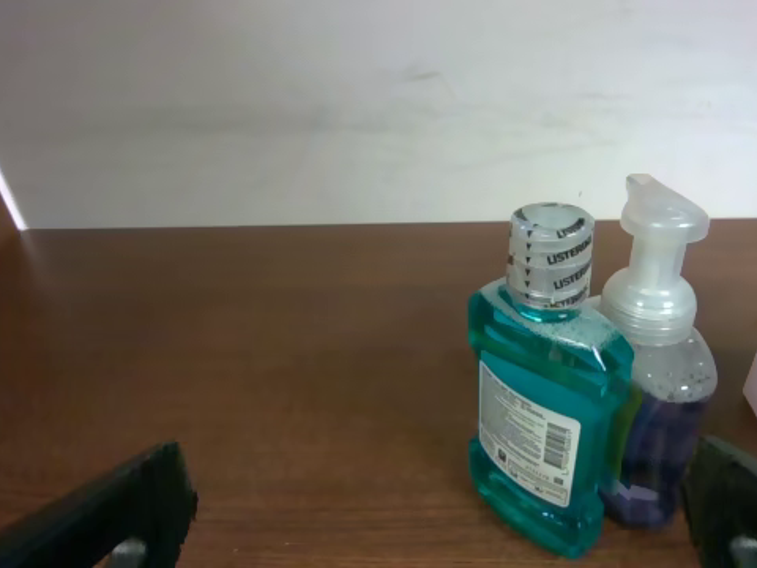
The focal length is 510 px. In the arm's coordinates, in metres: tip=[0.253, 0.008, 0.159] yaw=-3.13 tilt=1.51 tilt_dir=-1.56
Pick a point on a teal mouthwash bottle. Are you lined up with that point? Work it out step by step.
Teal mouthwash bottle: at (554, 354)
Going straight down, the gripper lands: below the picture
Error right in the picture ≈ 0.043 m
Error up in the picture ≈ 0.094 m
Picture right, in the arm's axes = (cos(yaw), sin(yaw)) = (cos(-3.13), sin(-3.13)) = (-1.000, -0.012)
Picture up, in the arm's axes = (-sin(yaw), cos(yaw)) = (0.012, -1.000)
Move = error right · picture right + error up · picture up = 0.043 · (-1.000, -0.012) + 0.094 · (0.012, -1.000) = (-0.042, -0.095) m
Goal = tip + move = (0.253, 0.008) + (-0.042, -0.095) = (0.211, -0.087) m
Distance to move = √((-0.042)² + (-0.095)²) = 0.104 m
Lined up (within 0.02 m)? 0.104 ≥ 0.02, so no
